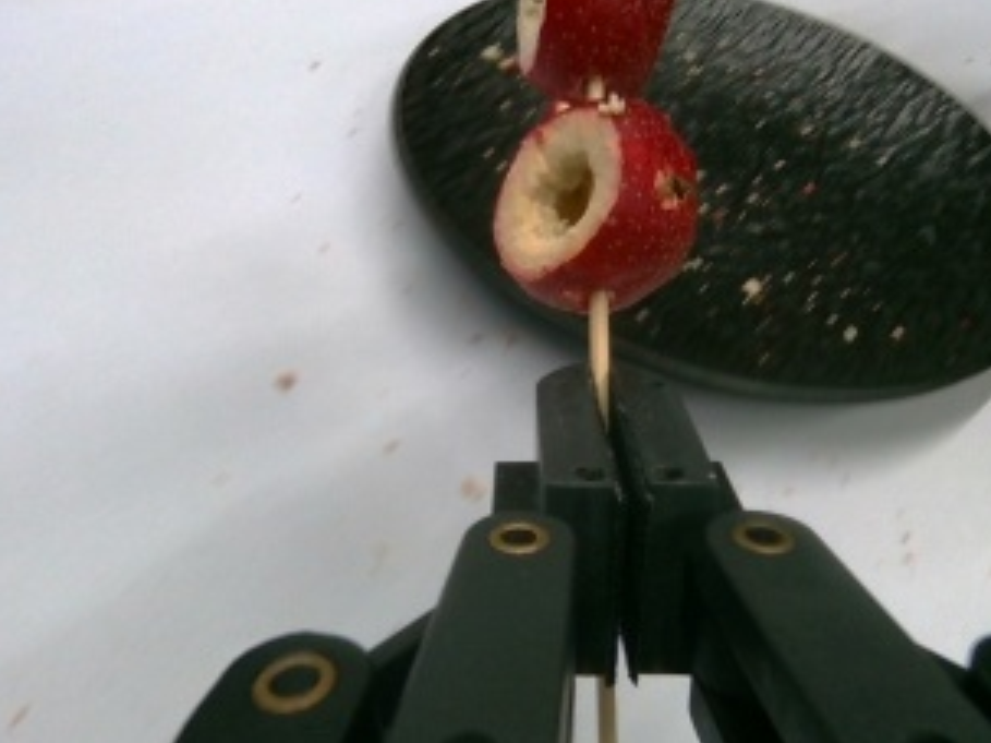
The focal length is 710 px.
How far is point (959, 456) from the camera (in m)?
0.189
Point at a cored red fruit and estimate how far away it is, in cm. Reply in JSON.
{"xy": [596, 211], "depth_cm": 8.4}
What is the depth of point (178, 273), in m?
0.191
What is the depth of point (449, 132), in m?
0.215
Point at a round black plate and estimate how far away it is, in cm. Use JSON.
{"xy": [861, 289], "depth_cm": 20.6}
